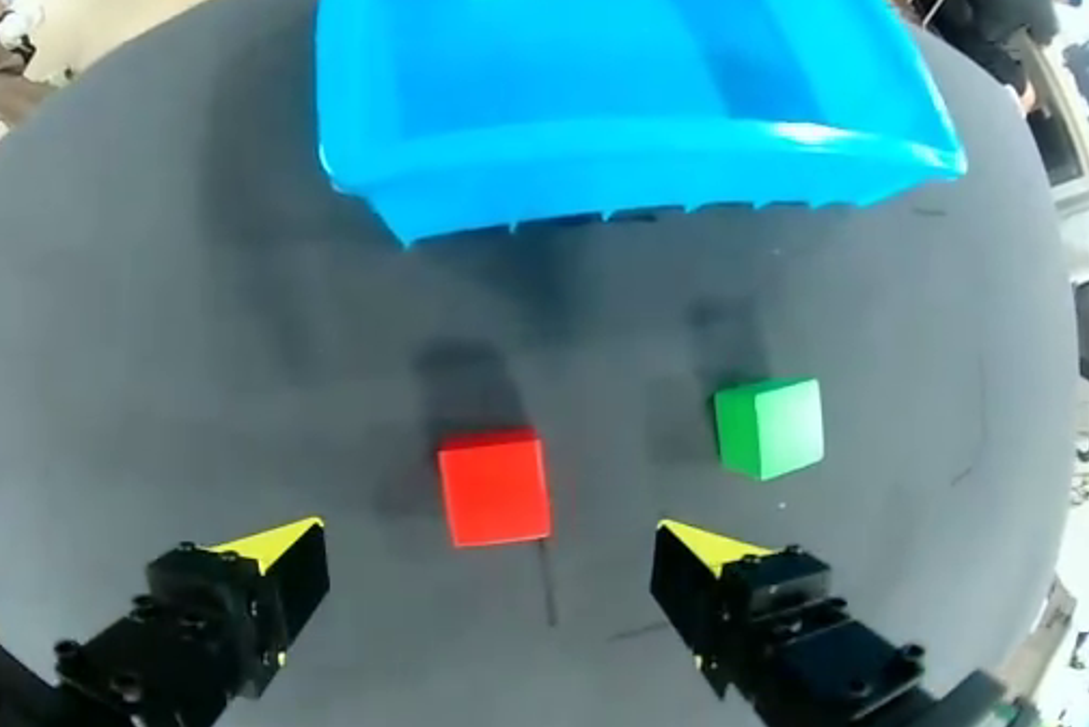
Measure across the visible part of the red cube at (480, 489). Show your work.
True size: about 2.9 cm
Edges: (444, 495), (545, 481)
Size in pixels = sqrt((545 - 444)^2 + (495 - 481)^2) = 102 px
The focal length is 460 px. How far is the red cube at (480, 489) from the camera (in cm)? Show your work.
Distance from the camera = focal length * true size / size in pixels = 460 * 2.9 / 102 = 13.1 cm
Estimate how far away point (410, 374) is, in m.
0.15
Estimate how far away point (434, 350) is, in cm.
15.2
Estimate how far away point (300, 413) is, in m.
0.15
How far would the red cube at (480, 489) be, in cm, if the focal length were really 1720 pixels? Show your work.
Distance from the camera = focal length * true size / size in pixels = 1720 * 2.9 / 102 = 48.9 cm
